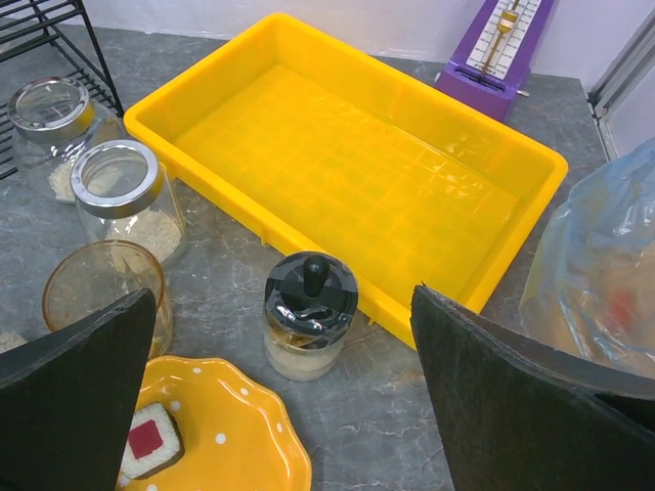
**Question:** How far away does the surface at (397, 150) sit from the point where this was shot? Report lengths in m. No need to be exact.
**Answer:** 0.51 m

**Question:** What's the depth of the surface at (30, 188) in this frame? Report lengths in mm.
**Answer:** 435 mm

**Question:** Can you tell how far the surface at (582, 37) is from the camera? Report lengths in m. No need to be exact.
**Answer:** 0.58 m

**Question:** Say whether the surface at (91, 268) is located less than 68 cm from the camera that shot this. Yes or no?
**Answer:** yes

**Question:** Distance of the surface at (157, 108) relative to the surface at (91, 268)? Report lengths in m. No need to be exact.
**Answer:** 0.20 m

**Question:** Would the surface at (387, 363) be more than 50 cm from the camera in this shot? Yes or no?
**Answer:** no

